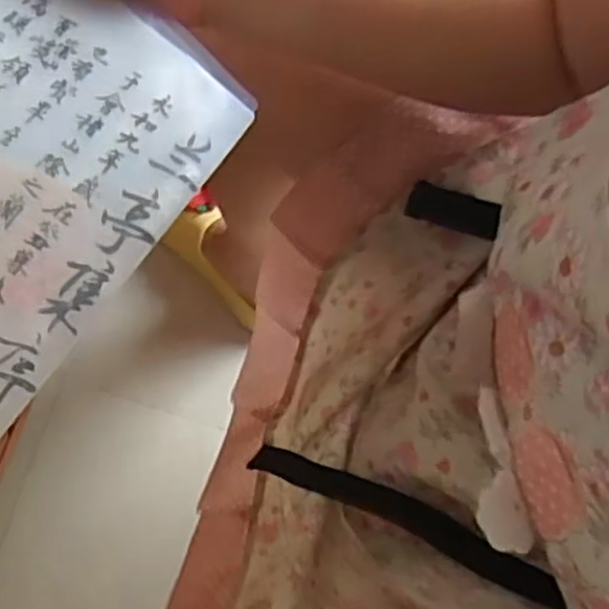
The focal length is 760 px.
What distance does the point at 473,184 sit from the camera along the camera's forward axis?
51.7 cm

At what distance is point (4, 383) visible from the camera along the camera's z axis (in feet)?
0.944

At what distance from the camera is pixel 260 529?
616mm

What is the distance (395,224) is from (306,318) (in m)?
0.122

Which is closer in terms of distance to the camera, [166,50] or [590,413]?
[590,413]

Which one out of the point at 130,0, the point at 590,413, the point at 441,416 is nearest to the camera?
the point at 590,413

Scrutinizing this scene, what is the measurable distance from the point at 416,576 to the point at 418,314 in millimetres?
166

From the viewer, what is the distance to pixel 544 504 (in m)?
0.336

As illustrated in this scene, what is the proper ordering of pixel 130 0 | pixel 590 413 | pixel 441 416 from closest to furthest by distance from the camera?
1. pixel 590 413
2. pixel 130 0
3. pixel 441 416

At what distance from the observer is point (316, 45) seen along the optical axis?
1.311ft

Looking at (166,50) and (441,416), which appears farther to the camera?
(441,416)

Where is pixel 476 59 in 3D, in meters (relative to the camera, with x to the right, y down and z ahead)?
(0.086, -0.129, 0.414)

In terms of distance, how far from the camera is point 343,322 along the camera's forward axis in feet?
2.009

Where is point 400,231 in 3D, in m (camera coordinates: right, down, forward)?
(0.063, -0.052, 0.549)

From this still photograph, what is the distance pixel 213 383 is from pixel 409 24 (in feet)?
1.795

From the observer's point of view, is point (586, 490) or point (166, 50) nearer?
point (586, 490)

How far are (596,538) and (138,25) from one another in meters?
0.293

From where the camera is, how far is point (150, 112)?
0.344 metres

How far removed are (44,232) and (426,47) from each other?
0.226 meters

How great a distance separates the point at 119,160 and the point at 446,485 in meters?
0.249

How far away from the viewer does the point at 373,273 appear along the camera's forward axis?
58.3cm

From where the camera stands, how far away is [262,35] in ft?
1.290

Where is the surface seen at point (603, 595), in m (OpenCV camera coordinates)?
(0.107, 0.107, 0.314)
